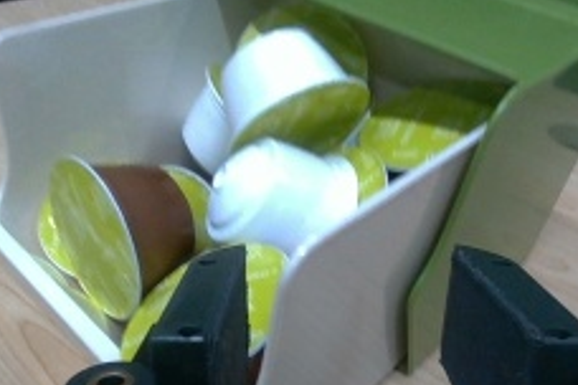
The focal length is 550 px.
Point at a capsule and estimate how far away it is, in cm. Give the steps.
Position in the image: (285, 193)
Edges: (274, 246), (295, 147)
Size in the image = sqrt((295 - 274)**2 + (246 - 147)**2) = 101 px
Actual size ~ 3.3 cm
Depth = focal length * actual size / size in the image = 550 * 3.3 / 101 = 18.0 cm
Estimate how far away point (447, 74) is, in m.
0.205
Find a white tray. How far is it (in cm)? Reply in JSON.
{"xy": [353, 279], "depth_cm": 14.0}
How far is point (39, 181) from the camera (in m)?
0.200
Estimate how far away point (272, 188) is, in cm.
16.6
